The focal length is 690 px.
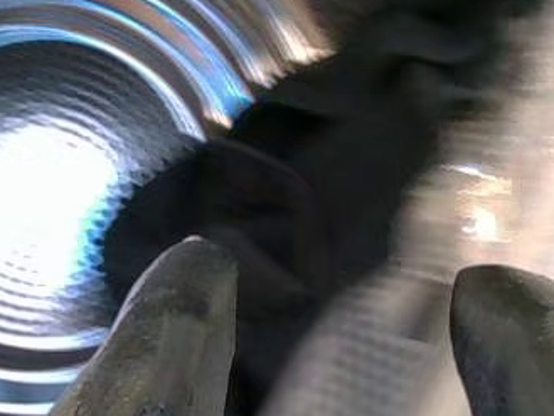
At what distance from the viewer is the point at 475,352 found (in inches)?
3.20

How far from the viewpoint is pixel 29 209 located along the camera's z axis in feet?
2.04

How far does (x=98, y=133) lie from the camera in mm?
637

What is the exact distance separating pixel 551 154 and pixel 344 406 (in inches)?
4.98

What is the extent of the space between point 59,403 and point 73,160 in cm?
59.3

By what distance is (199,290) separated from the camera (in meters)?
0.08

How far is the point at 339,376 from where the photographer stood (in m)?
0.27

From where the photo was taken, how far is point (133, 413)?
0.197ft

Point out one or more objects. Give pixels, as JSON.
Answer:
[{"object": "garment", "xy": [329, 176]}]

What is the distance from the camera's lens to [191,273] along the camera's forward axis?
0.268ft

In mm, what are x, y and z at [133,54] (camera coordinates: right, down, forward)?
(-137, -147, 671)

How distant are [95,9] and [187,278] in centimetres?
65.0

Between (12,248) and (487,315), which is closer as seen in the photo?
(487,315)

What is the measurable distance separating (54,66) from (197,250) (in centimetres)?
59.4

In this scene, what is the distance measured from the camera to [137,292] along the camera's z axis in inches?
3.16

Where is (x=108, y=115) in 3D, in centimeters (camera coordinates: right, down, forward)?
(-15.5, -8.5, 64.0)
